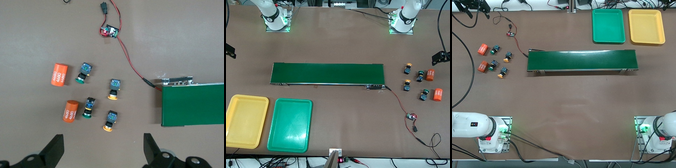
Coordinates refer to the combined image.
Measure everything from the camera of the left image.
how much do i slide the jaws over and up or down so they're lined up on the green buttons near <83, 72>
10.0 centimetres to the left and 8.0 centimetres up
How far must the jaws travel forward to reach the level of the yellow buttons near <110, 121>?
36.7 centimetres
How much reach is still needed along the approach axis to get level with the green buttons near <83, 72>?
35.3 centimetres
